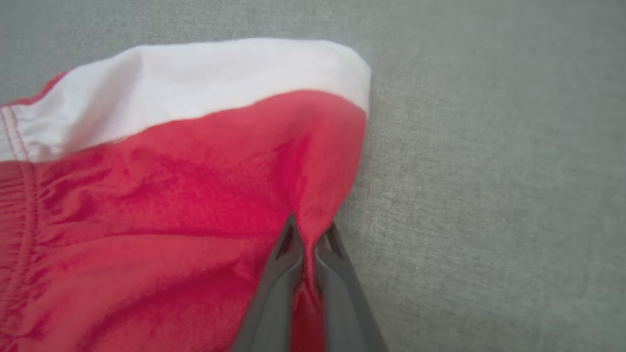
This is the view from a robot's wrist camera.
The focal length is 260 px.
1. closest to cam between the surface at (245, 59) and the surface at (545, 351)?
Going with the surface at (545, 351).
2. closest to cam between the surface at (169, 284) and the surface at (330, 289)?
Going with the surface at (330, 289).
3. Report the depth value at the surface at (573, 237).
The surface at (573, 237) sits about 3.5 inches away.
4. Calculate the distance from the surface at (169, 284) to the surface at (577, 61).
About 7.3 inches, straight-line.
5. How far into the scene is the surface at (577, 61), counting from the camera?
I'd estimate 4.1 inches.
6. Find the distance between the surface at (480, 96) and the camera.
Close to 4.2 inches.
